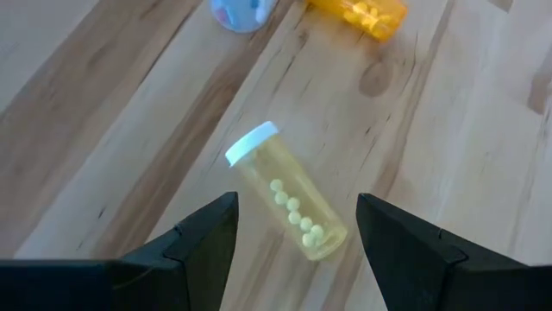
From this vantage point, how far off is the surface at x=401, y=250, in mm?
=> About 77 millimetres.
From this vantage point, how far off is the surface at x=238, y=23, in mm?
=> About 151 millimetres.
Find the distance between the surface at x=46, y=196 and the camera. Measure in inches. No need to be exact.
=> About 5 inches.
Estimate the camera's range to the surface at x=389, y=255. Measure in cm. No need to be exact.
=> About 8 centimetres.
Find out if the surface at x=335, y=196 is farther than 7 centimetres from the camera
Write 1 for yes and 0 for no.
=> 1
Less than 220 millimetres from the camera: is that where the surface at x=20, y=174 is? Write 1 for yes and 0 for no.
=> 1
